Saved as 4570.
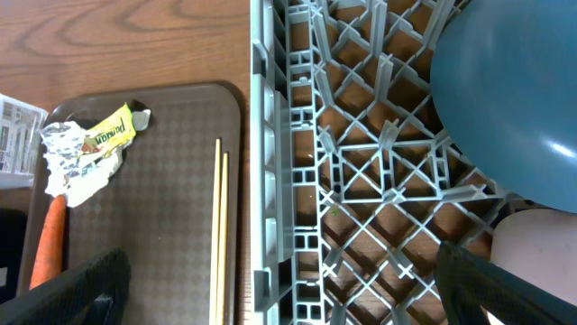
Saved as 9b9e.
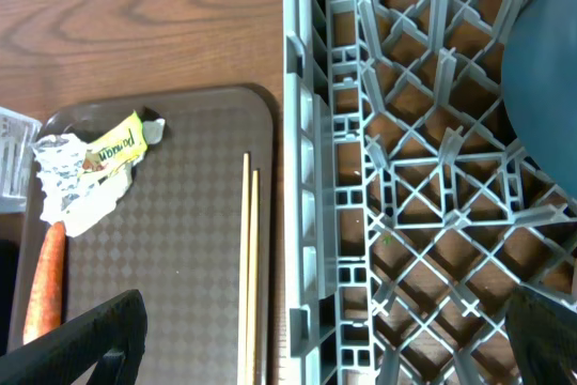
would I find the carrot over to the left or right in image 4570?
left
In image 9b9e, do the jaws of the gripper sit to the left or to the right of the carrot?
right
